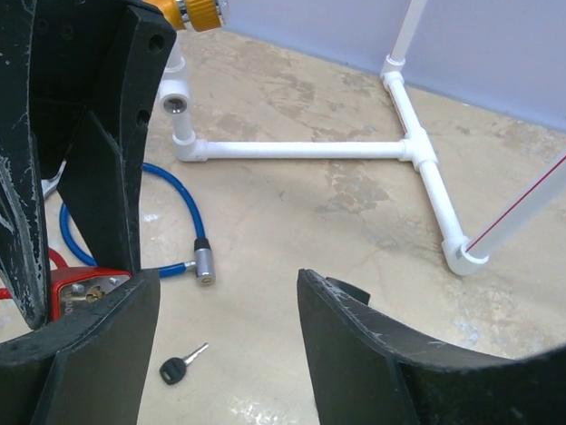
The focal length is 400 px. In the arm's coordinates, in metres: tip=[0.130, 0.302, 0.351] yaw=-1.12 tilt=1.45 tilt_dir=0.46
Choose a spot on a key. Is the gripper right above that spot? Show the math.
Key: pixel (173, 368)
Going straight down, the gripper lands at: (237, 423)
Error right in the picture ≈ -0.072 m
Error up in the picture ≈ 0.054 m
Picture right, in the arm's axes = (cos(yaw), sin(yaw)) = (cos(-1.12), sin(-1.12)) = (0.436, -0.900)
Picture up, in the arm's axes = (-sin(yaw), cos(yaw)) = (0.900, 0.436)
Move = error right * picture right + error up * picture up = -0.072 * (0.436, -0.900) + 0.054 * (0.900, 0.436) = (0.017, 0.088) m
New position = tip + move = (0.130, 0.302) + (0.017, 0.088) = (0.147, 0.390) m
Length of the move = sqrt(0.017^2 + 0.088^2) = 0.090 m
Lined up (within 0.02 m)? 0.090 >= 0.02, so no
